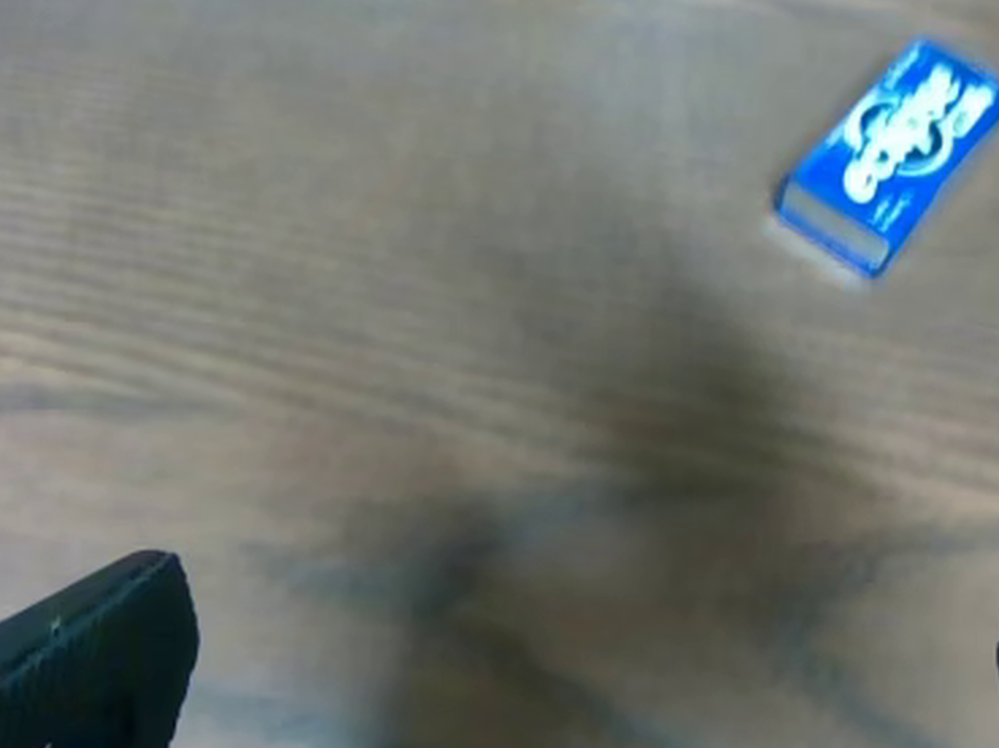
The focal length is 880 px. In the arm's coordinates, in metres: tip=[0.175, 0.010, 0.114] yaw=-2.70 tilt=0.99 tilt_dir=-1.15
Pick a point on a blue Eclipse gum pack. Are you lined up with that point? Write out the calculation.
Blue Eclipse gum pack: pixel (864, 182)
Where the gripper would land if it went straight down: (563, 714)
Offset right in the picture ≈ 0.085 m
Offset up in the picture ≈ 0.140 m
Picture right, in the arm's axes = (cos(yaw), sin(yaw)) = (cos(-2.70), sin(-2.70)) = (-0.904, -0.427)
Picture up, in the arm's axes = (-sin(yaw), cos(yaw)) = (0.427, -0.904)
Move = offset right · picture right + offset up · picture up = 0.085 · (-0.904, -0.427) + 0.140 · (0.427, -0.904) = (-0.017, -0.163) m
Goal = tip + move = (0.175, 0.010) + (-0.017, -0.163) = (0.158, -0.153) m
Length of the move = √((-0.017)² + (-0.163)²) = 0.164 m
Lined up (within 0.02 m)? 0.164 ≥ 0.02, so no
